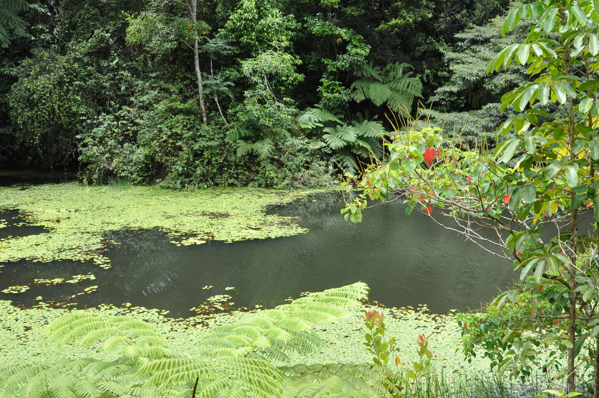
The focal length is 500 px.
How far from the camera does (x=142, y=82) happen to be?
9267 millimetres

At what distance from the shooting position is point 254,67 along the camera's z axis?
831 cm

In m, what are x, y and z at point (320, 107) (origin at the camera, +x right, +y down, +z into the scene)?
(0.41, -1.77, 9.75)

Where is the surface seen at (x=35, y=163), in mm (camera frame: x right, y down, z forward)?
(-5660, -761, 11109)

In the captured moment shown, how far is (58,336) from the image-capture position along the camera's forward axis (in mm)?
1745

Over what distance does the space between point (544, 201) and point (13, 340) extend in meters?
3.06

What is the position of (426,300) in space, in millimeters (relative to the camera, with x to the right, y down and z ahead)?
(960, 766, 3701)

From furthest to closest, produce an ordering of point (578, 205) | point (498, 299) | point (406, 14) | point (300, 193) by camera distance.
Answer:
point (406, 14) → point (300, 193) → point (498, 299) → point (578, 205)

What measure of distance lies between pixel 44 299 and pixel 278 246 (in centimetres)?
220

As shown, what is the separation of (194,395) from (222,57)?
872 cm

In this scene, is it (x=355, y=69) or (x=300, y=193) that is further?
(x=355, y=69)

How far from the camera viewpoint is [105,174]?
8.82 meters

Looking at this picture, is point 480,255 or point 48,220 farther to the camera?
point 48,220

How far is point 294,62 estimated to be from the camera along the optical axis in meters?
9.17

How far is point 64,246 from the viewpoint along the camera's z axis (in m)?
5.15

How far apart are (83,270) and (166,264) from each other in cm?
70

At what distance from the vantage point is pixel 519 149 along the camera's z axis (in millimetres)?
1393

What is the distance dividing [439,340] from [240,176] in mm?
6003

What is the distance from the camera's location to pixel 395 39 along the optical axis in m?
10.8

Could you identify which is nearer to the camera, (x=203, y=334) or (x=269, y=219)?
(x=203, y=334)

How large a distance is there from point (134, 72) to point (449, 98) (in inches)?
240

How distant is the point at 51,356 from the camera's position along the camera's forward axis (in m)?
2.82

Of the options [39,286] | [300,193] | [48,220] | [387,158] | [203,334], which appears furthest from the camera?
[300,193]
